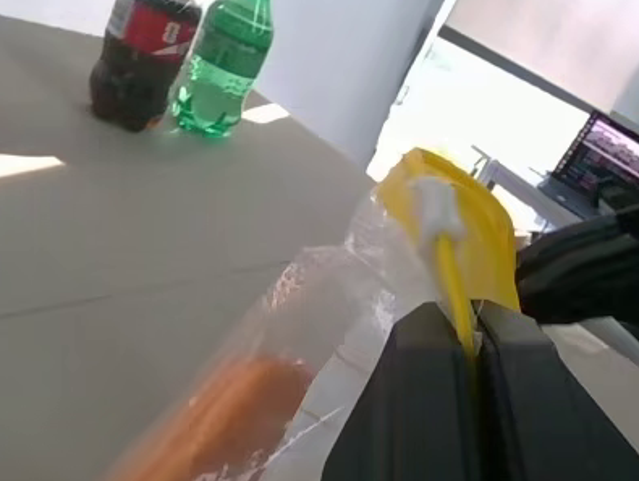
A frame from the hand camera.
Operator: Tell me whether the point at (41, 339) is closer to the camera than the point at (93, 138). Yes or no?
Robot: yes
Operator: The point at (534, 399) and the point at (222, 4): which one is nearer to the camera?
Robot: the point at (534, 399)
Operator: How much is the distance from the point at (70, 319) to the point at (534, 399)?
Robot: 0.282 m
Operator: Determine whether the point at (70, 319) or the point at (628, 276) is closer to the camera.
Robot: the point at (628, 276)
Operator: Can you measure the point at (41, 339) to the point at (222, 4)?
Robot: 0.354 m
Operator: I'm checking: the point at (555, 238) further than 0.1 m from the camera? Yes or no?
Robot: yes
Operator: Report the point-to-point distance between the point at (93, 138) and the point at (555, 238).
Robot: 0.398 m
